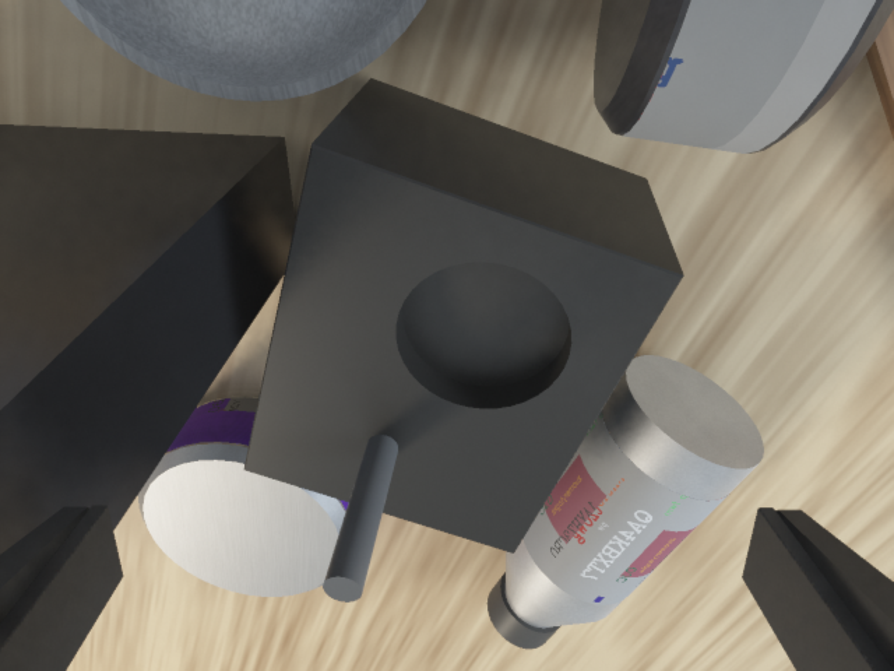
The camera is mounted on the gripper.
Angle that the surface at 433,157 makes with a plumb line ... 0 degrees
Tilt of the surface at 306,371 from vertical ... 90 degrees
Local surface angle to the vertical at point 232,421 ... 0 degrees
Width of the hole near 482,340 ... 4.3 centimetres
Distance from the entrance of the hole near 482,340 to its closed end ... 0.9 centimetres
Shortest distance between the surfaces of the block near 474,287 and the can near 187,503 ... 2.3 centimetres
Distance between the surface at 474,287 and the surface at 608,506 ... 9.2 centimetres
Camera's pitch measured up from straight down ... 34 degrees
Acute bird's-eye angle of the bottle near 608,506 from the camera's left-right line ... 67 degrees
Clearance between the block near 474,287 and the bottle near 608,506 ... 1.3 centimetres
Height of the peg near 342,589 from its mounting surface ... 4.6 centimetres
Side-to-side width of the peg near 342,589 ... 0.9 centimetres
